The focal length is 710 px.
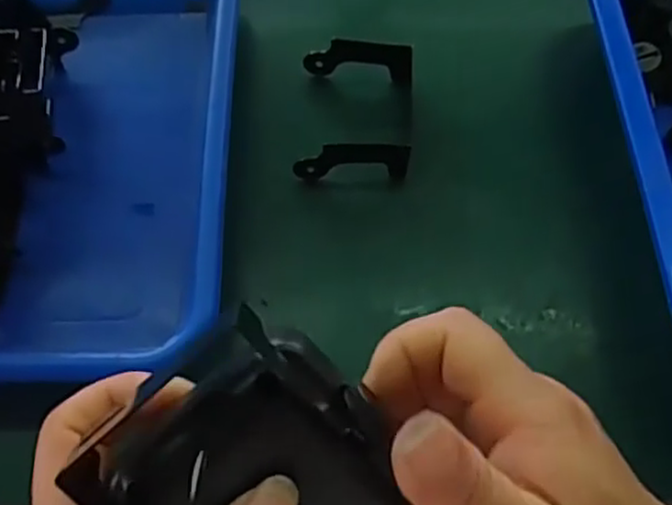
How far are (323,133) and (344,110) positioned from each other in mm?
17

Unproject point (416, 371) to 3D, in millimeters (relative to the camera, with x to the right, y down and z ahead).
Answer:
(25, 36, 216)

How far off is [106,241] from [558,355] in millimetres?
203

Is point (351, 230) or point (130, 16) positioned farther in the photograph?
point (130, 16)

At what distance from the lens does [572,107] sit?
358mm

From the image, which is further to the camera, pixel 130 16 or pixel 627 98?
pixel 130 16

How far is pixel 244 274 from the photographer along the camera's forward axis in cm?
31.6

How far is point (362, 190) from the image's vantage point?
340mm

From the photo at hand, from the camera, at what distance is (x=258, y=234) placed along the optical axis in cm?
32.8

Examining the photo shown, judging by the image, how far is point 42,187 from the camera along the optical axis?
331 mm

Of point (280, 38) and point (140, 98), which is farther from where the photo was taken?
point (280, 38)

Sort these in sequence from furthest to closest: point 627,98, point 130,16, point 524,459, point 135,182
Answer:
point 130,16
point 135,182
point 627,98
point 524,459

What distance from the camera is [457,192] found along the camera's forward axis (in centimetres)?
33.5

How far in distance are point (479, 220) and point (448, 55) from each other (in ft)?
0.366

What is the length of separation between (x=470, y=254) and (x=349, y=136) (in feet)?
0.293

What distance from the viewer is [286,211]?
1.100 ft

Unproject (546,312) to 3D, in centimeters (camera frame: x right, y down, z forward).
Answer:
(9.1, 2.6, 30.6)

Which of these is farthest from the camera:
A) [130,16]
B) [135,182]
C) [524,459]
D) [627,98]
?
[130,16]

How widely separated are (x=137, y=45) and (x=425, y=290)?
20.3 cm

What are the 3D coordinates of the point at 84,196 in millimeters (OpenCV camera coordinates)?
(-118, -26, 333)

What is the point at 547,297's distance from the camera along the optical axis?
31.0 centimetres

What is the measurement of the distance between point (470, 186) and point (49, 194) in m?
0.197

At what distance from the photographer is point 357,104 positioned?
1.202 feet
